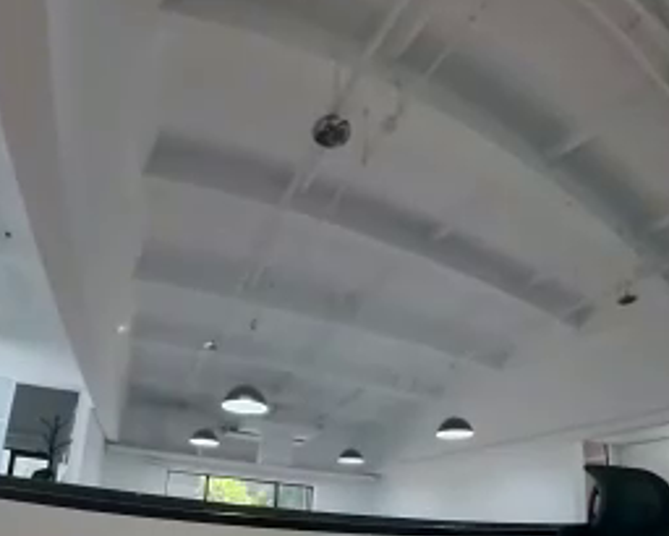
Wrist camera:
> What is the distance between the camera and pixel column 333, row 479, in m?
6.460 meters
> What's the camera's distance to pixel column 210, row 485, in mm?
5121 millimeters
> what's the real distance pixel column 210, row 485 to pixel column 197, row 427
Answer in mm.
1033 millimeters
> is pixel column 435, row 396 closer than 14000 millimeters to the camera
yes
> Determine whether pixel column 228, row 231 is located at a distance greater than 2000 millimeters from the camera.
yes
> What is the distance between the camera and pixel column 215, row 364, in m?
5.851 meters
